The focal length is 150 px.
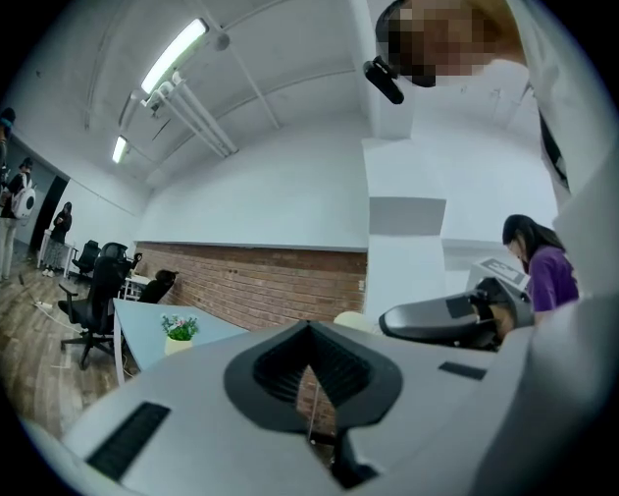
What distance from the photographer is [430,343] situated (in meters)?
0.08

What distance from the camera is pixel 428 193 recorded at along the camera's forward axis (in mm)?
601

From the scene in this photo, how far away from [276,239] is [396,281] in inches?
31.80

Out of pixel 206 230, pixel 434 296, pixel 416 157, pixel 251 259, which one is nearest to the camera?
pixel 434 296

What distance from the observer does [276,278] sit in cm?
109.8

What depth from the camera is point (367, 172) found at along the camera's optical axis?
743mm

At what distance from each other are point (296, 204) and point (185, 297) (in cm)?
161.4

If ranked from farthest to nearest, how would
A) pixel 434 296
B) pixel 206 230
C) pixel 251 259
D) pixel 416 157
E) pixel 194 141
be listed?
pixel 194 141 → pixel 206 230 → pixel 251 259 → pixel 416 157 → pixel 434 296

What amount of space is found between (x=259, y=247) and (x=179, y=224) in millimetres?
1529

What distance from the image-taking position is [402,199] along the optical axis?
0.64 m

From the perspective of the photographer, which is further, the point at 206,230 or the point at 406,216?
the point at 206,230

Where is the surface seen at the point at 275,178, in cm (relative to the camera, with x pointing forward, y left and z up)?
(127.2, 31.7, 64.3)

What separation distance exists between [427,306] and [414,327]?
0.02 m

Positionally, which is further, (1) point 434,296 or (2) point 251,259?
(2) point 251,259

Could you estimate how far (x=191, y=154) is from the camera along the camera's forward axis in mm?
2052

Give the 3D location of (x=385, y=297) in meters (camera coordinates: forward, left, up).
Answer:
(0.669, -0.375, -0.245)

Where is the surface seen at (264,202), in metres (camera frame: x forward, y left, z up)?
(1.202, 0.384, 0.385)

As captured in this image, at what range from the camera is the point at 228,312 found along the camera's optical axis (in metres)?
1.13

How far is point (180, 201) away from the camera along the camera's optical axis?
189.0 centimetres

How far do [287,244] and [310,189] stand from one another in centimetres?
46.8

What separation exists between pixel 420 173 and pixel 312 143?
3.522 feet

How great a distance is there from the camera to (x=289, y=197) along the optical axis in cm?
113.0

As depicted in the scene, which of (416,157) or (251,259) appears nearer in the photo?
(416,157)
